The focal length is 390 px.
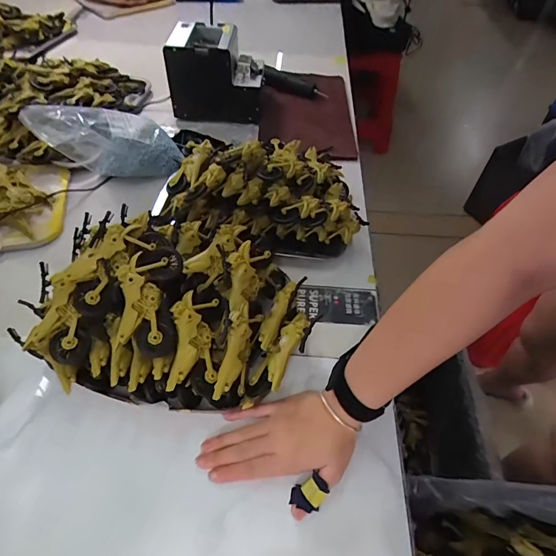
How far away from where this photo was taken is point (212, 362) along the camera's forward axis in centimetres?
41.6

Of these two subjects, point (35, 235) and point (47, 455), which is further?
point (35, 235)

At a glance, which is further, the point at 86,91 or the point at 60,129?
the point at 86,91

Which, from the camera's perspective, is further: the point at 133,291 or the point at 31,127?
the point at 31,127

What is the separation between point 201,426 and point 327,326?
0.20 m

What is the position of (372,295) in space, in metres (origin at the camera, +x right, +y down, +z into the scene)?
(0.132, 0.024, 0.547)

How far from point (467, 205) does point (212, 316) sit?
148.6 cm

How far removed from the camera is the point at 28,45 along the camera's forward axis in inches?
37.64

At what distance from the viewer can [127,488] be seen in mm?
413

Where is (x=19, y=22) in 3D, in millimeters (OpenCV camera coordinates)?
(-623, -616, 942)

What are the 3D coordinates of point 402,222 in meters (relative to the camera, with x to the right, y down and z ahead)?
(0.534, -0.240, 1.680)

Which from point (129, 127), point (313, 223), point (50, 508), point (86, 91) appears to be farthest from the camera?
point (86, 91)

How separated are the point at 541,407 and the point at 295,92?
1.06m

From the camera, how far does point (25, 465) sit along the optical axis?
40.0 cm

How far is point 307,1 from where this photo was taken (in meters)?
1.21

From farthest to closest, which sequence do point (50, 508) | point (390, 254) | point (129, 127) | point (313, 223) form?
point (390, 254), point (129, 127), point (313, 223), point (50, 508)

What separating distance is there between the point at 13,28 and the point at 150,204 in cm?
66.9

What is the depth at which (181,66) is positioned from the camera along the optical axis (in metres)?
0.71

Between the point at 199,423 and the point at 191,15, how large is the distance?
4.019ft

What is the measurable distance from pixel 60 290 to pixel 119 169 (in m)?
0.31

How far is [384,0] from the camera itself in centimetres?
146.2

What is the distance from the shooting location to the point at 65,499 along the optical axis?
396 mm

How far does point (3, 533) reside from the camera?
369 millimetres
